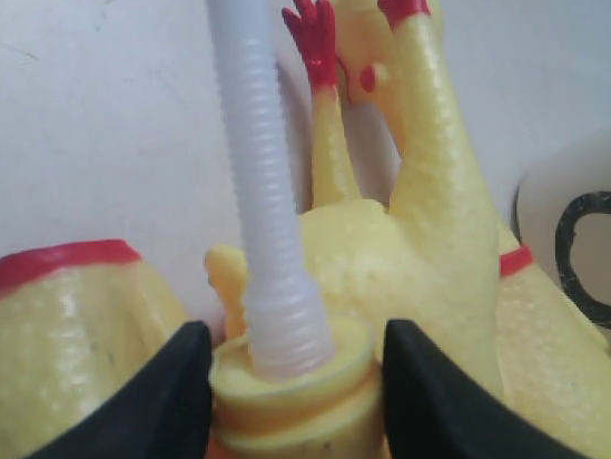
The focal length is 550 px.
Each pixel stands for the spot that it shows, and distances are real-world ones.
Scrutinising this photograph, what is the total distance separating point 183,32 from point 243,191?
0.487 feet

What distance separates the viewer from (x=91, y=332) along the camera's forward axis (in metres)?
0.126

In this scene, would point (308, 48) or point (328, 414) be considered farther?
point (308, 48)

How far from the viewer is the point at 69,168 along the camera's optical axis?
188 mm

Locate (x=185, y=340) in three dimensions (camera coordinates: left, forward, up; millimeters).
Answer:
(23, 105, -21)

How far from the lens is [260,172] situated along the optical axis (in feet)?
0.337

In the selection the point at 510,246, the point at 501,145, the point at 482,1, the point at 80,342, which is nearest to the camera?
the point at 80,342

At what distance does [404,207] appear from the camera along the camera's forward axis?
0.168 meters

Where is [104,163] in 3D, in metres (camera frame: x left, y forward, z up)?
(0.072, 0.194, 0.024)

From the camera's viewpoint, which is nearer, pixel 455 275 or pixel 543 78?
pixel 455 275

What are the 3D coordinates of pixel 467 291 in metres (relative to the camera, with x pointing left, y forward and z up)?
(-0.045, 0.153, -0.017)

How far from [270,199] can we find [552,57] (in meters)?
0.347

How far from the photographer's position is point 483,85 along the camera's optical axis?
0.330m

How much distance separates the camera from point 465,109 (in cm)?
31.4

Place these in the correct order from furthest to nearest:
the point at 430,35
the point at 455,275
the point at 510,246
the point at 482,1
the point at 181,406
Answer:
the point at 482,1 → the point at 510,246 → the point at 430,35 → the point at 455,275 → the point at 181,406

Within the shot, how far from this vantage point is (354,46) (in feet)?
0.789

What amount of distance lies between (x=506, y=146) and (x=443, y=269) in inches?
7.82

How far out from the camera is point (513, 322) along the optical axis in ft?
0.676

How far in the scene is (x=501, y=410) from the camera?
8.2 centimetres

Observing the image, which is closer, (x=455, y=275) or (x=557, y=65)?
(x=455, y=275)

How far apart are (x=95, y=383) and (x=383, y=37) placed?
0.572 ft

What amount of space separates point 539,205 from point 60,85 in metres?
0.235
